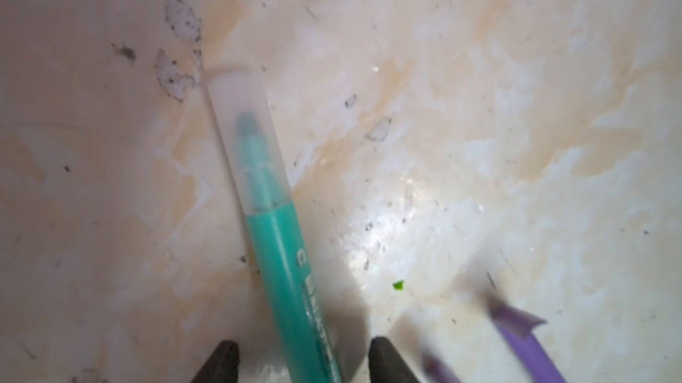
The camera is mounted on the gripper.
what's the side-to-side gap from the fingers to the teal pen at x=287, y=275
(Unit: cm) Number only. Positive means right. -0.4
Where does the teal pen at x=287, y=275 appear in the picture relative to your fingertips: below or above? above
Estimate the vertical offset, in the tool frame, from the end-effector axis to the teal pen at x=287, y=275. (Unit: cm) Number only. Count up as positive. 3.0
